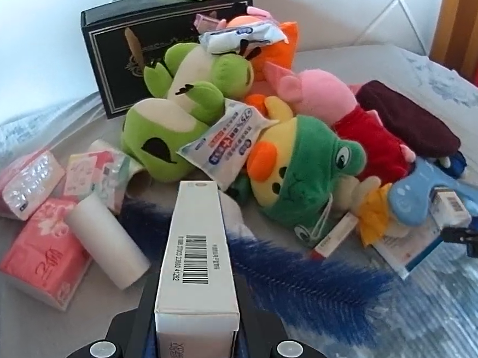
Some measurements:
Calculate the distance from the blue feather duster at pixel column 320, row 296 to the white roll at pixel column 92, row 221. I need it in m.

About 0.232 metres.

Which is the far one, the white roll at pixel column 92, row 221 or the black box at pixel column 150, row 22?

The black box.

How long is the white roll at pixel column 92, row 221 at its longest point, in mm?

About 99 millimetres.

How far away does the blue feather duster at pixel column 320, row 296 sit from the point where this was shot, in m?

About 0.263 metres.

